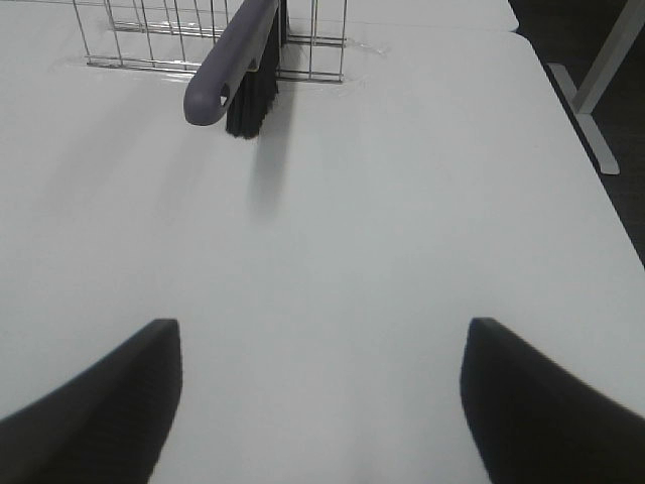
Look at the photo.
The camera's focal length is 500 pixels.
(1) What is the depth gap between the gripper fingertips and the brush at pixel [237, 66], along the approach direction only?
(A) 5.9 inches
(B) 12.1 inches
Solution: B
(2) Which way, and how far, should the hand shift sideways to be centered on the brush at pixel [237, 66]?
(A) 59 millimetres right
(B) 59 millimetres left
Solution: B
